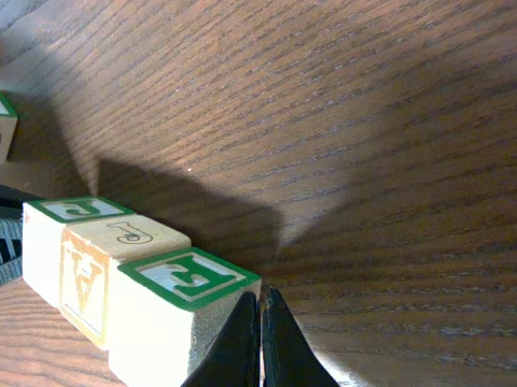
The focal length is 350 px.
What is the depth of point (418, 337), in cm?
8.4
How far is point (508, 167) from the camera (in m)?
0.072
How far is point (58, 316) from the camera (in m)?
0.176
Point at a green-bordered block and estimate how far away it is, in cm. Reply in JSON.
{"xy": [49, 214], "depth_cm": 11.6}
